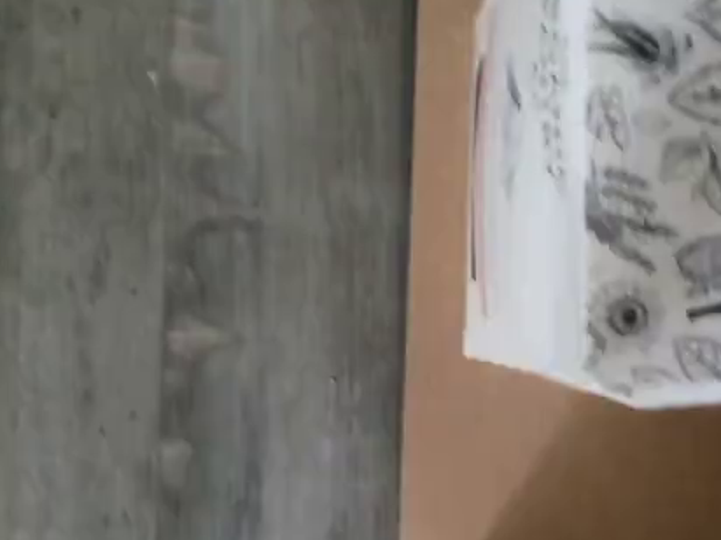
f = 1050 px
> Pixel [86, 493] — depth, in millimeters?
about 422 mm
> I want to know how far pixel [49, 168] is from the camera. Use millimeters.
about 429 mm
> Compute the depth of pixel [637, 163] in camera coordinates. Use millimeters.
about 179 mm
